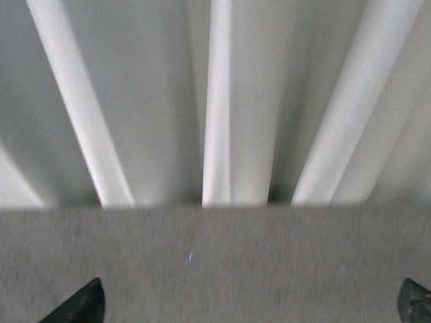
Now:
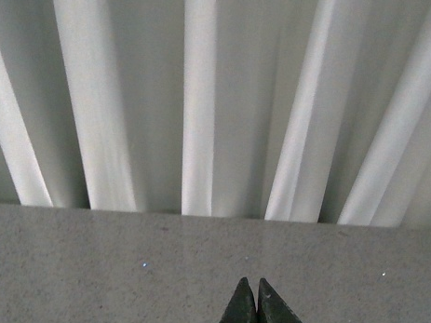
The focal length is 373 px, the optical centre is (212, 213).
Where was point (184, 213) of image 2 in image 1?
[104, 205]
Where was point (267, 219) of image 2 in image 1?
[204, 204]
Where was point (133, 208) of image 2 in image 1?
[40, 204]
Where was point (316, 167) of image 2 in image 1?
[250, 147]
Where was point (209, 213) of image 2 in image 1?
[132, 204]
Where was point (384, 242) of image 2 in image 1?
[344, 227]
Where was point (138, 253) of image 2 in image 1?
[42, 271]
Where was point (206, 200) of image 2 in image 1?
[122, 189]
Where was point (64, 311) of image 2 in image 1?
out of view
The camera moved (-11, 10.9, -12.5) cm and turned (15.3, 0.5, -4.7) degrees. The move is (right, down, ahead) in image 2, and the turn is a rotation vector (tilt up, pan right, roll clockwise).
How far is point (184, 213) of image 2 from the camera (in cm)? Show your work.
Same point in image 1: (104, 205)
Lens distortion: small
With the camera's turn undone = (104, 205) rotated by (-15.3, -0.5, 4.7) degrees = (94, 297)
Parallax in x = 94 - 184 = -90 px
Pixels from centre = 94 - 212 = -118 px
Depth = (focal length * move right - pixels from centre * move ahead) / parallax = (373 * (-11) - (-118) * (-12.5)) / (-90) = (-4103 - 1475) / (-90) = -5578 / (-90) = 62.0 cm
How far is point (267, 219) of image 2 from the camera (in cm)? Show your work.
Same point in image 1: (204, 204)
Lens distortion: small
With the camera's turn undone = (204, 204) rotated by (-15.3, -0.5, 4.7) degrees = (197, 305)
Parallax in y = 305 - 219 = 86 px
Pixels from centre = 305 - 213 = 92 px
Depth = (focal length * move down - pixels from centre * move ahead) / parallax = (373 * 10.9 - 92 * (-12.5)) / 86 = (4065.7 - (-1150)) / 86 = 5215.7 / 86 = 60.6 cm
